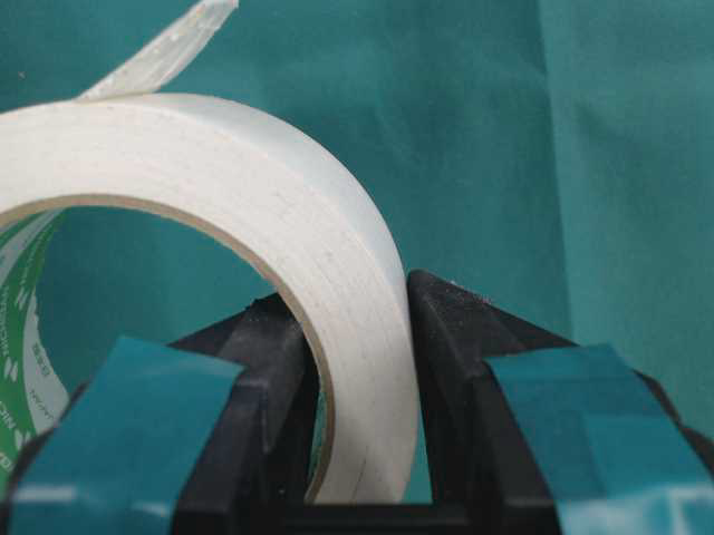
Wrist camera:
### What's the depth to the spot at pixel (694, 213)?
11.1 inches

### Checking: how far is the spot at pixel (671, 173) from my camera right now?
11.1 inches

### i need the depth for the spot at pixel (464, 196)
11.5 inches

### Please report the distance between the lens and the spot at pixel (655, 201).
11.2 inches

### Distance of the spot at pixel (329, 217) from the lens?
4.4 inches

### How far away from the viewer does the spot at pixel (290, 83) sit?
11.5 inches

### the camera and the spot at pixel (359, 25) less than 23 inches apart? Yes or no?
yes

